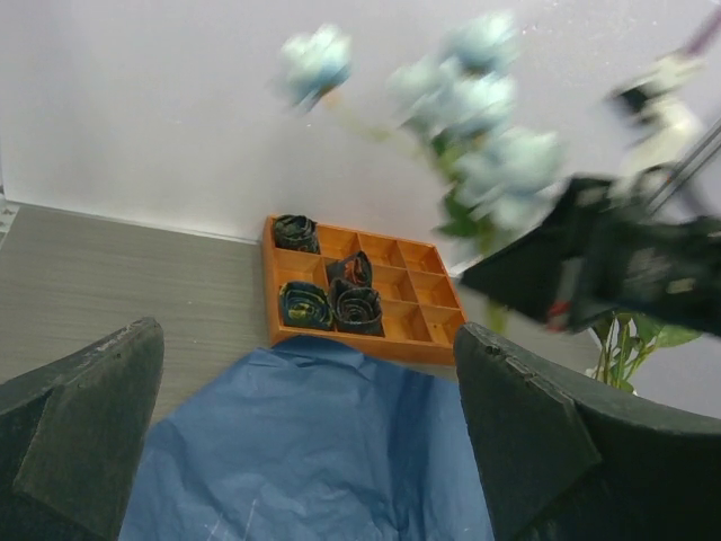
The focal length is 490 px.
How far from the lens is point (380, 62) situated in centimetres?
71.0

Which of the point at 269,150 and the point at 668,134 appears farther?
the point at 269,150

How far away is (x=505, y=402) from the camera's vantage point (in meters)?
0.113

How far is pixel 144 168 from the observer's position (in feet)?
2.429

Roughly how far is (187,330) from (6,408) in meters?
0.630

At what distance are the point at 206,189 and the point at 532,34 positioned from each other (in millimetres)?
549

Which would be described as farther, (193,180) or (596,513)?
(193,180)

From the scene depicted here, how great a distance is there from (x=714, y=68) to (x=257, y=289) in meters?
0.817

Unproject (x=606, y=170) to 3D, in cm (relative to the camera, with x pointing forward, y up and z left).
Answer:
(94.2, 18.4, -45.2)

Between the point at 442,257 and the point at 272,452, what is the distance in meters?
0.563

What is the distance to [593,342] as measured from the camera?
105.7 cm

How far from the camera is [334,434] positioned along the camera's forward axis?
0.646m

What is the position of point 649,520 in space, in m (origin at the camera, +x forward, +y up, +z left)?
(0.068, -0.033, -0.038)

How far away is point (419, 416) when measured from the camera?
622 millimetres

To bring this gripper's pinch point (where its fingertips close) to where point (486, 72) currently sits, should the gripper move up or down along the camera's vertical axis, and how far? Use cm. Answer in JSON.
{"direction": "up", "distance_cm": 16.4}

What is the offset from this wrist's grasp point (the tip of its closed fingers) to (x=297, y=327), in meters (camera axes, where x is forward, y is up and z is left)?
(0.548, -0.063, 0.075)

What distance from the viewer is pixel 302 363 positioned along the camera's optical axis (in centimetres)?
69.1

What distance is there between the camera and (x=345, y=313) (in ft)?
2.480

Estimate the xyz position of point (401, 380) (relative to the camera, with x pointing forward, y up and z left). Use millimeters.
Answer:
(681, -152, -55)

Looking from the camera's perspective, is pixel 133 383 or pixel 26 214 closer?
pixel 133 383

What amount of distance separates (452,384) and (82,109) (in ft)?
2.059

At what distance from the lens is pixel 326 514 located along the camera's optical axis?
56.8 centimetres

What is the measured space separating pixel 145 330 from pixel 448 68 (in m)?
0.318

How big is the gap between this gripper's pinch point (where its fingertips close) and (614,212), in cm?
22.8

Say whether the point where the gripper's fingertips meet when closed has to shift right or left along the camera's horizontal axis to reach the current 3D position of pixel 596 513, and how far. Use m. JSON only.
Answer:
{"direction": "right", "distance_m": 0.053}

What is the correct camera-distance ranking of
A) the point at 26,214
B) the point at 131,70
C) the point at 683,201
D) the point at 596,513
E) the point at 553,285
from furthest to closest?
the point at 683,201, the point at 26,214, the point at 131,70, the point at 553,285, the point at 596,513

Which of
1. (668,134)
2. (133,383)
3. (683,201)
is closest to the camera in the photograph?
(133,383)
